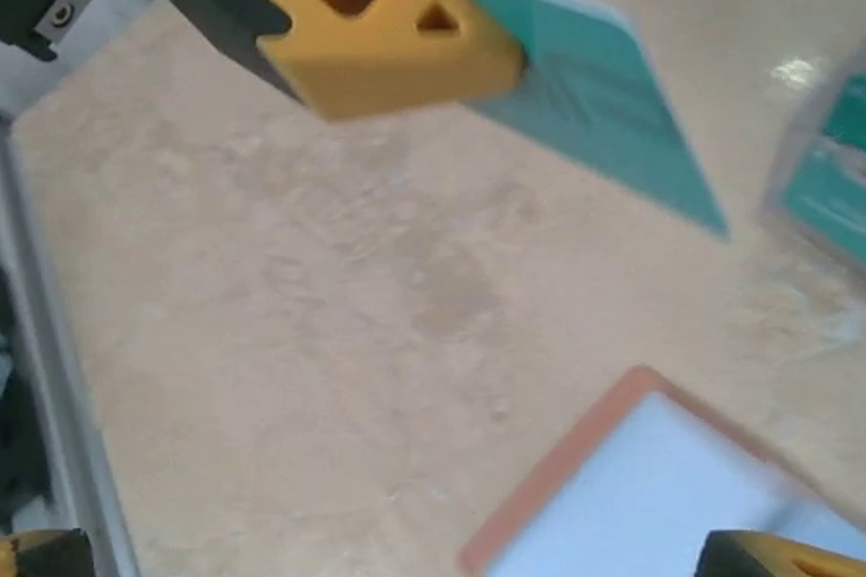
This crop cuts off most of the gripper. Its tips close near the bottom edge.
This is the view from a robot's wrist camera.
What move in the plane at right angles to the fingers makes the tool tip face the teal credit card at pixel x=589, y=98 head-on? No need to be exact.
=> 0.03 metres right and 0.05 metres up to line up with the teal credit card at pixel x=589, y=98.
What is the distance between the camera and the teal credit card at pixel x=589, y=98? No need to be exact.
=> The camera is 0.12 metres from the teal credit card at pixel x=589, y=98.
